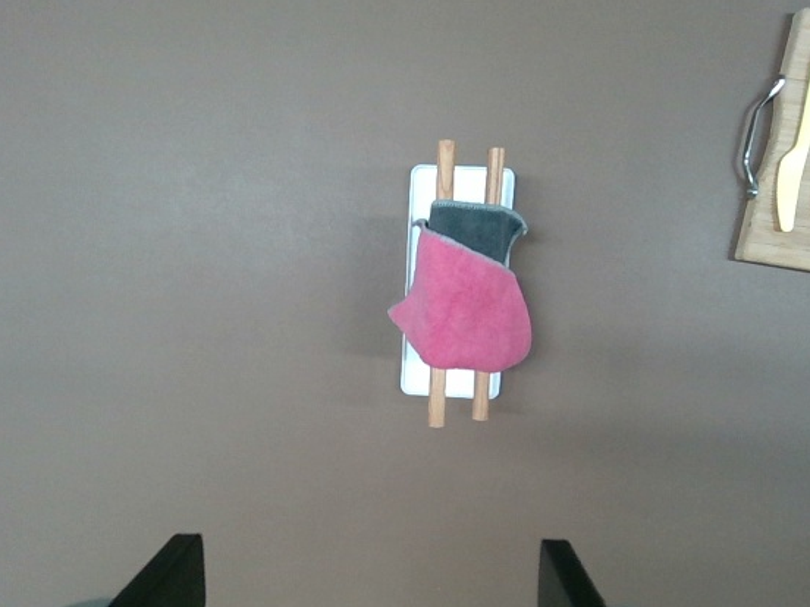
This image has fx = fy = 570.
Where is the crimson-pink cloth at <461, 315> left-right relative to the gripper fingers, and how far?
right by 2.1 inches
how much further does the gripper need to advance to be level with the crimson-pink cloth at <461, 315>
12.6 inches
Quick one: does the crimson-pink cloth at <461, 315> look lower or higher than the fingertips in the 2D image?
higher
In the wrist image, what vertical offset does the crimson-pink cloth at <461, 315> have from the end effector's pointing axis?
up by 2.7 inches
